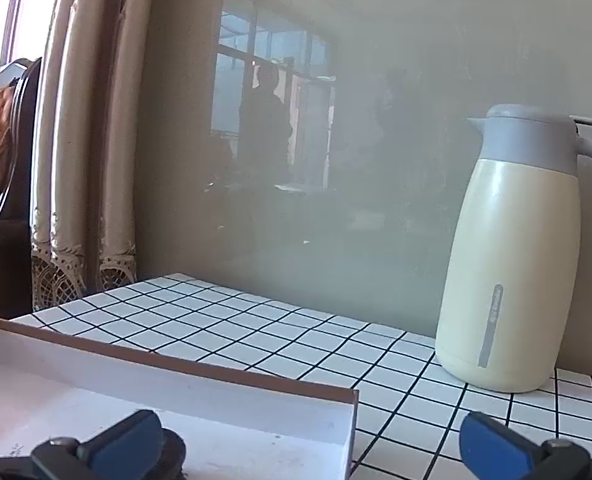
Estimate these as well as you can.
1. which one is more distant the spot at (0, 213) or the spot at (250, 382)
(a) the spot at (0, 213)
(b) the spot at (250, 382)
(a)
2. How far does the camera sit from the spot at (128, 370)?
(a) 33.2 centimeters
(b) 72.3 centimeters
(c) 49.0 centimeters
(a)
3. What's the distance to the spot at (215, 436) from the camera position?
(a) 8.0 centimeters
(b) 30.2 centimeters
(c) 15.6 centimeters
(b)
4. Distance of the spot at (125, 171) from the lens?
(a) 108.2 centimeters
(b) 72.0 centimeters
(b)
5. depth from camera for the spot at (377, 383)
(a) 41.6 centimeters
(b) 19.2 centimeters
(a)
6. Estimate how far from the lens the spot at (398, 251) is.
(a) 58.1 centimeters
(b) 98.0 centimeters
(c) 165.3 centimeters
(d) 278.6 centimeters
(a)
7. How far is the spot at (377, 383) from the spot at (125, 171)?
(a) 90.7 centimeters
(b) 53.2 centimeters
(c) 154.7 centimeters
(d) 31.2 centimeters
(b)
